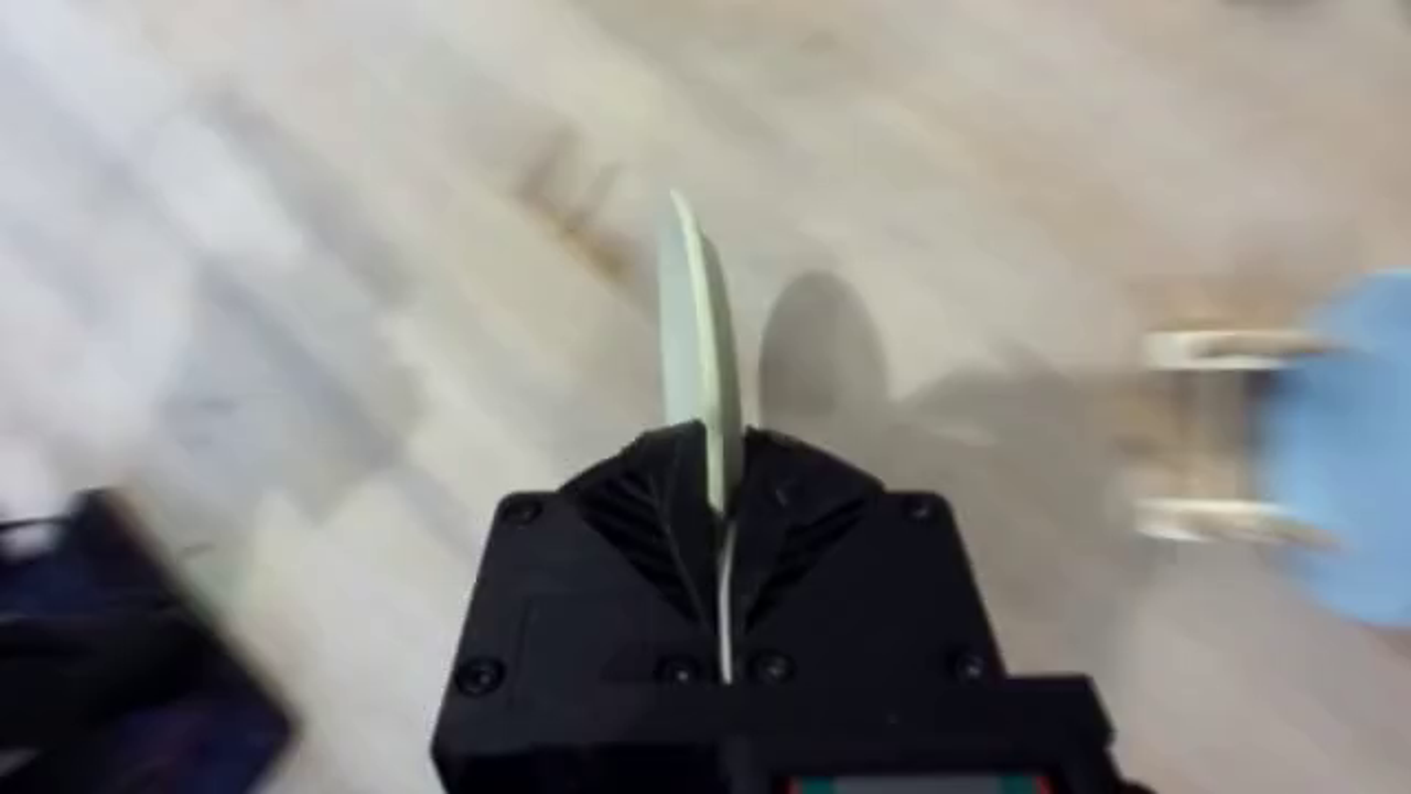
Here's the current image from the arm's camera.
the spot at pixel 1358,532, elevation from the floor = 6.4 centimeters.
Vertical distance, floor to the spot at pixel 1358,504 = 6.3 centimeters.
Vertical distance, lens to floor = 37.1 centimeters.
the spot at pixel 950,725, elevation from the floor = 28.2 centimeters.
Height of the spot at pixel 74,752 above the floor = 9.9 centimeters.
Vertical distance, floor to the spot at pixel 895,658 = 27.2 centimeters.
